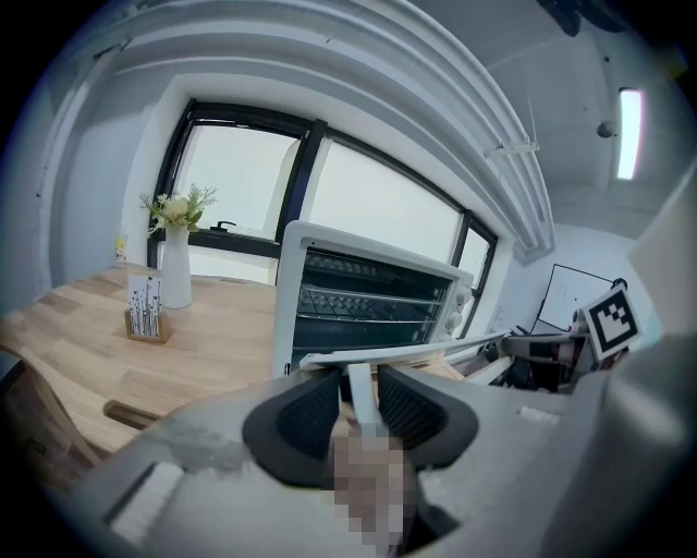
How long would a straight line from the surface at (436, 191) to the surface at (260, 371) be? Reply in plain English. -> Best guess: 173.9cm.
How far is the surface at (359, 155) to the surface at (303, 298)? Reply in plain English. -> Looks like 125.9cm.
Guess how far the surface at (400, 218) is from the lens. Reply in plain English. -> It's 130.3cm away.
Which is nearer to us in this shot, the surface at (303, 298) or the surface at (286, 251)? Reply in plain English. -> The surface at (286, 251).
